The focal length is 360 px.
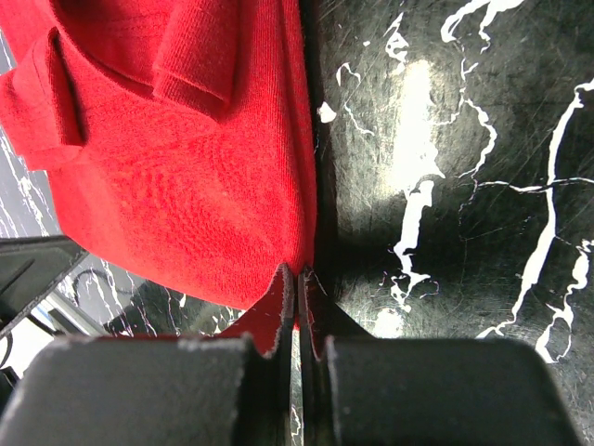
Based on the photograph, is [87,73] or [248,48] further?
[87,73]

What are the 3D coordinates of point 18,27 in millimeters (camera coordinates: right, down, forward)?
(-172, -121, 219)

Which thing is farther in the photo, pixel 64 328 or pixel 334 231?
pixel 64 328

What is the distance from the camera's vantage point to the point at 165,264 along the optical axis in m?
0.193

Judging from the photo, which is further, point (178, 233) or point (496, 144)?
point (178, 233)

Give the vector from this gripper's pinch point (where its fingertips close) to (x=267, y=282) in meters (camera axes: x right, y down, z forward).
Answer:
(-0.012, 0.004, 0.005)

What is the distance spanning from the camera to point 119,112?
0.556 ft

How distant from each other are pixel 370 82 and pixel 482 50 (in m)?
0.030

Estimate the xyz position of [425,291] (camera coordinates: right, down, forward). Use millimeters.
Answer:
(42, 22, 122)

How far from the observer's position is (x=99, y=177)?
204mm

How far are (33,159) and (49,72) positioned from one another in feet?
0.277

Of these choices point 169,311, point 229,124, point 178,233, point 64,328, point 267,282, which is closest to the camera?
point 229,124

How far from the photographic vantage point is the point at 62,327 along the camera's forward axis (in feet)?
1.596

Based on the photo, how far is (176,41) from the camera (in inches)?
4.27

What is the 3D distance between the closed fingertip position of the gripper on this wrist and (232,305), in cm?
4.3

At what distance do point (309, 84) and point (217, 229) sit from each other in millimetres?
75

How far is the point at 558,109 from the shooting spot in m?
0.081

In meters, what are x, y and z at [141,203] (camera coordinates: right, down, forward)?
(-0.082, -0.012, 0.186)

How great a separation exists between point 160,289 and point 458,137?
22.5cm

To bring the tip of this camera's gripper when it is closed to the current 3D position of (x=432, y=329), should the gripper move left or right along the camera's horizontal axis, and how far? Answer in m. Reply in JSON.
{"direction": "right", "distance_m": 0.048}

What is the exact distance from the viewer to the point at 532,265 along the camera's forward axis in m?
0.098

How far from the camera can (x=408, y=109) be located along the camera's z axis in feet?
0.335

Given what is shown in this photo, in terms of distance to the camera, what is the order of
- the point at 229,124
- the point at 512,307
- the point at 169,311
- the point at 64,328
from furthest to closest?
the point at 64,328, the point at 169,311, the point at 229,124, the point at 512,307

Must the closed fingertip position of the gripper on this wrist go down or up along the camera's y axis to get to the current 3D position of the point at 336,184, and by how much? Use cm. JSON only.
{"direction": "up", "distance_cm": 3.4}

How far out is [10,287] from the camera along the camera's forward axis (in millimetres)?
258

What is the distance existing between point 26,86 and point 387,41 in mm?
203

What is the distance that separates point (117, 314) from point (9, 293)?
9.8 cm
